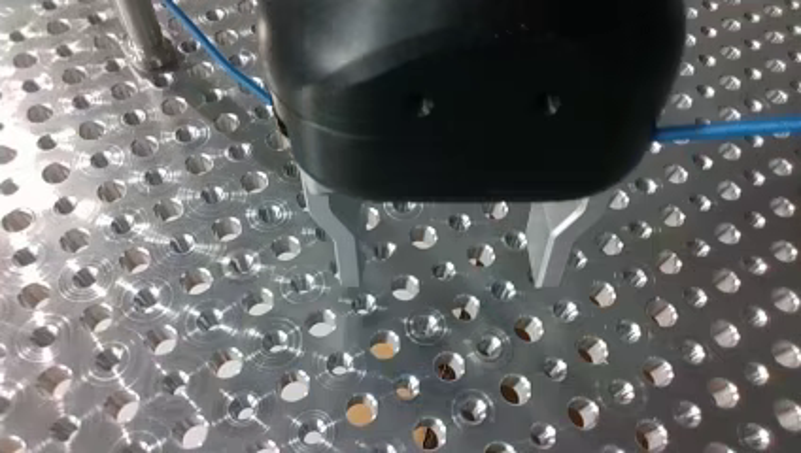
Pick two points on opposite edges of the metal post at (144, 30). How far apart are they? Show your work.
True span: about 1.2 cm
Endpoints: (127, 39), (158, 24)
Span in pixels = sqrt((158 - 127)^2 + (39 - 24)^2) = 34 px
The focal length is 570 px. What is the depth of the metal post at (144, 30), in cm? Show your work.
Distance from the camera = focal length * true span / span in pixels = 570 * 1.2 / 34 = 20.1 cm
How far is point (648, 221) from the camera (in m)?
0.20
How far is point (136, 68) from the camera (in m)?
0.22
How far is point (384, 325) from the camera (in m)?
0.17
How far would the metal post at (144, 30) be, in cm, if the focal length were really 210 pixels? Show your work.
Distance from the camera = focal length * true span / span in pixels = 210 * 1.2 / 34 = 7.4 cm
